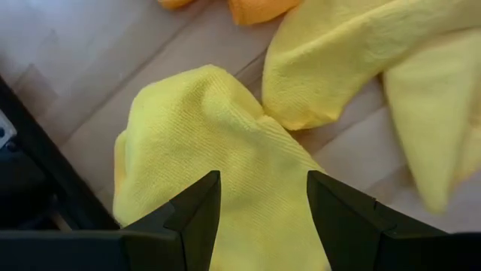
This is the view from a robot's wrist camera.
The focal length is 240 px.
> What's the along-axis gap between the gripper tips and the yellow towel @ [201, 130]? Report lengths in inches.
2.1
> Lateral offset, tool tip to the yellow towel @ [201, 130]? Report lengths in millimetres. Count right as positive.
-37
